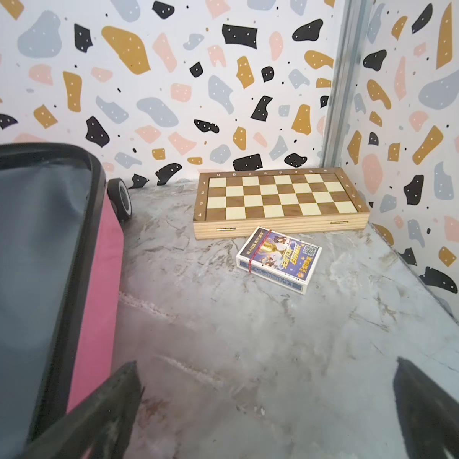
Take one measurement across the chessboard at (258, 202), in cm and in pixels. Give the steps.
Physical size: about 23.8 cm
Opposite edges: (195, 206), (362, 197)
Apparent size = sqrt((362 - 195)^2 + (206 - 197)^2) = 167 px
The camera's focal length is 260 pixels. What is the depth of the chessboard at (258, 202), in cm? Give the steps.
Depth = focal length * physical size / apparent size = 260 * 23.8 / 167 = 37.1 cm
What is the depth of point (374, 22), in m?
0.388
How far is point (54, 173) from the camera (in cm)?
26.6
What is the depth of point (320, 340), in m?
0.249
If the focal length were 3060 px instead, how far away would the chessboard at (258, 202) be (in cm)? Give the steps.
Depth = focal length * physical size / apparent size = 3060 * 23.8 / 167 = 436.1 cm
